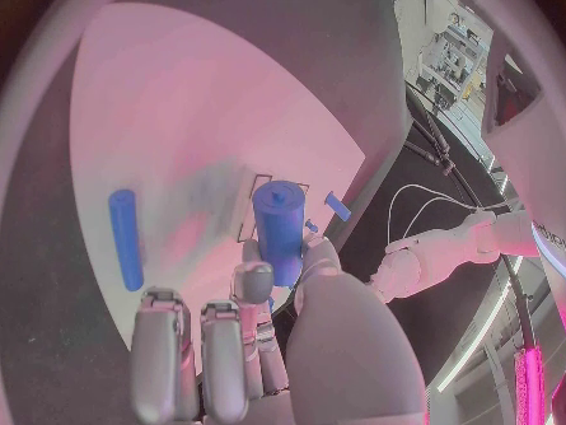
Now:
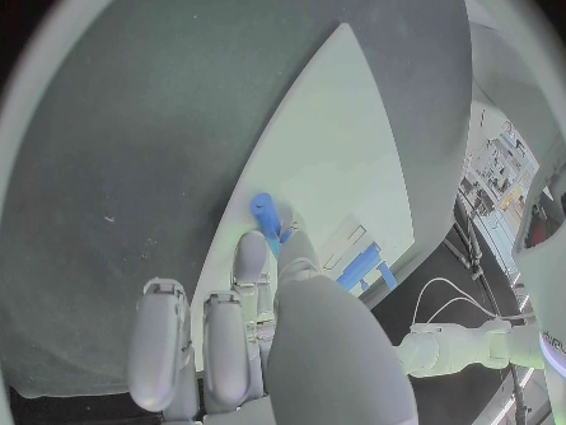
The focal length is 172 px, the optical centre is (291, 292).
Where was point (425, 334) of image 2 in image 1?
[401, 251]
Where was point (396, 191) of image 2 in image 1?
[303, 111]
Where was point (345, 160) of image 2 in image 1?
[188, 123]
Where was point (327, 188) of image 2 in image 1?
[185, 168]
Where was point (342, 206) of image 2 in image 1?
[224, 170]
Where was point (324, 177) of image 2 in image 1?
[172, 160]
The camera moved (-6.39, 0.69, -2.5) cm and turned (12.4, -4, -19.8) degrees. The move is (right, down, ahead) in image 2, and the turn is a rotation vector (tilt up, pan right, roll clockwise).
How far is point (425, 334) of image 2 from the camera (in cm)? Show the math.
Match in image 1: (401, 251)
Lens distortion: too large to triangulate
Estimated depth ≈ 34.3 cm
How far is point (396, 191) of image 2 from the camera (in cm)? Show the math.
Match in image 1: (303, 111)
Lens distortion: too large to triangulate
Estimated depth ≈ 16.2 cm
